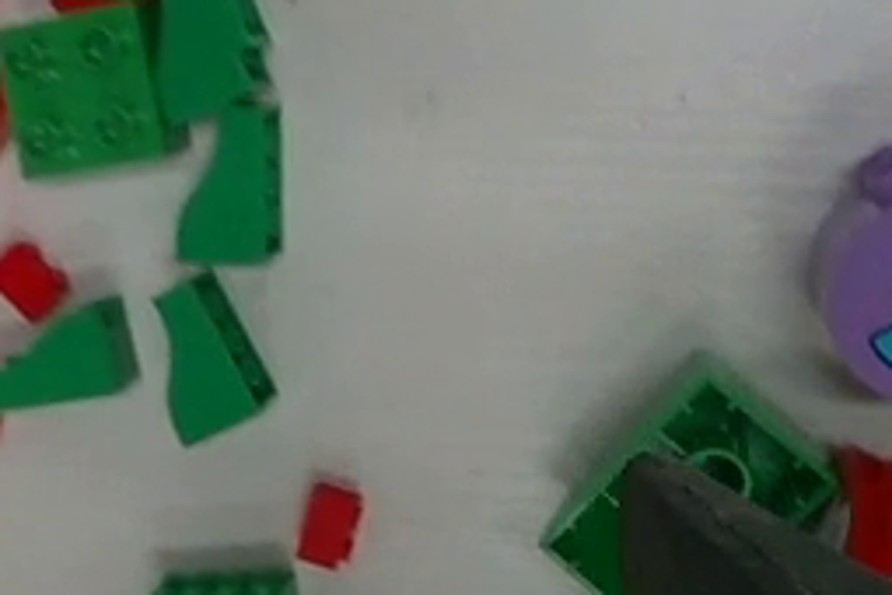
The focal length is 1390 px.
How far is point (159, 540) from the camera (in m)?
0.32
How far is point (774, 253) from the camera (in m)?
0.27
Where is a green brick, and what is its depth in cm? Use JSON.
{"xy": [75, 71], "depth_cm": 27.6}
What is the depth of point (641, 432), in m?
0.26
